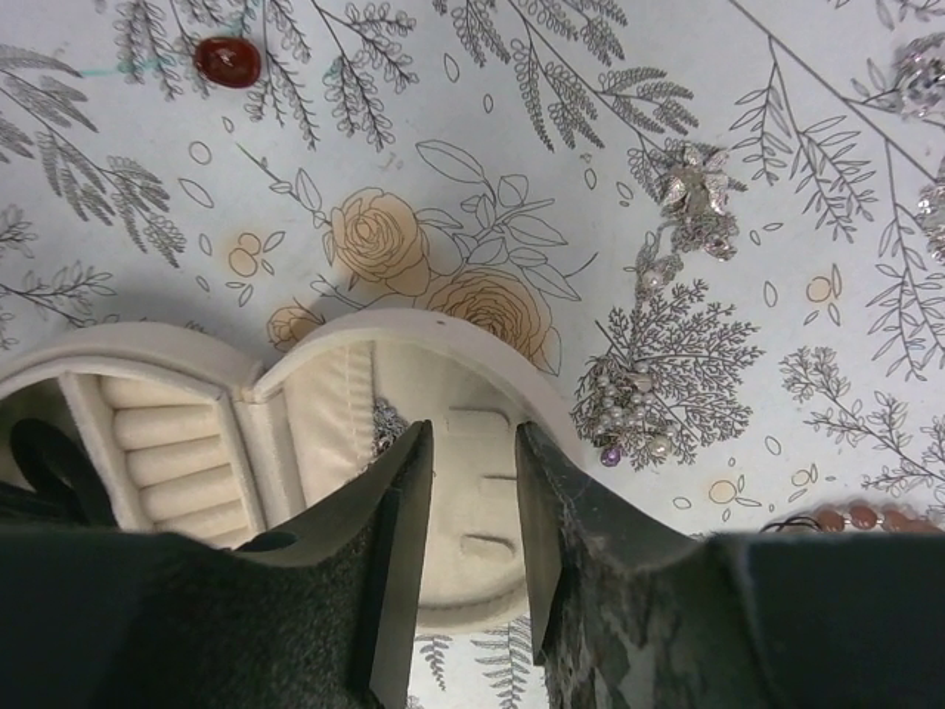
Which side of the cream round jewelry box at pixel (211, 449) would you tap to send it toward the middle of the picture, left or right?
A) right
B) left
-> B)
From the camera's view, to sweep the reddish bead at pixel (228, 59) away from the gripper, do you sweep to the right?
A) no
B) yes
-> A)
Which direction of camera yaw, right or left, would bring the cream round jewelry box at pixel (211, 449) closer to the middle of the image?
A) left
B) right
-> A)
